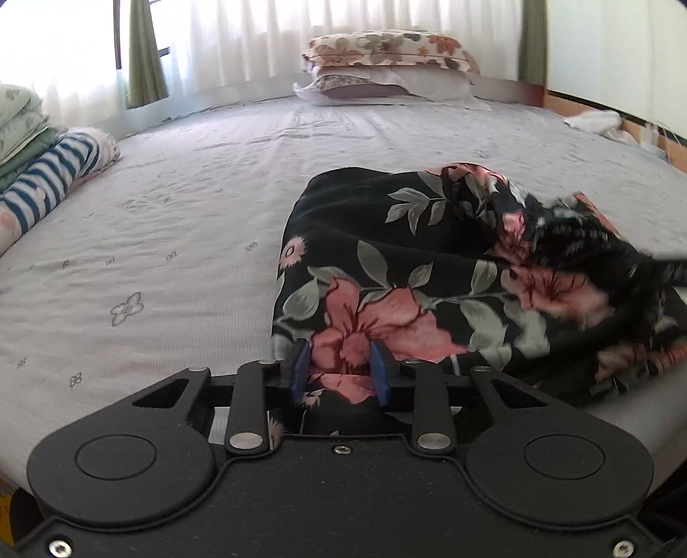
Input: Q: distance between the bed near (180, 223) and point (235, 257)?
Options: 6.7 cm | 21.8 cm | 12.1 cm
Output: 12.1 cm
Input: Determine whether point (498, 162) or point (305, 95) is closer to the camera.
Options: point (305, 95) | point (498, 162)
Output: point (498, 162)
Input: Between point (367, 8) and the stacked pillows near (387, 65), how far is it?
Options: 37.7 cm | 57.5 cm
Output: 57.5 cm
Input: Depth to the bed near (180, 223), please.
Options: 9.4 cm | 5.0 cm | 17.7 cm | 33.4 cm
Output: 33.4 cm
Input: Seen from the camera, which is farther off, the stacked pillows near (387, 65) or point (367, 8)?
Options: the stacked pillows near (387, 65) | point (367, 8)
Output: point (367, 8)
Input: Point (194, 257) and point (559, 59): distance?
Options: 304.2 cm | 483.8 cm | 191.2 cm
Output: 191.2 cm
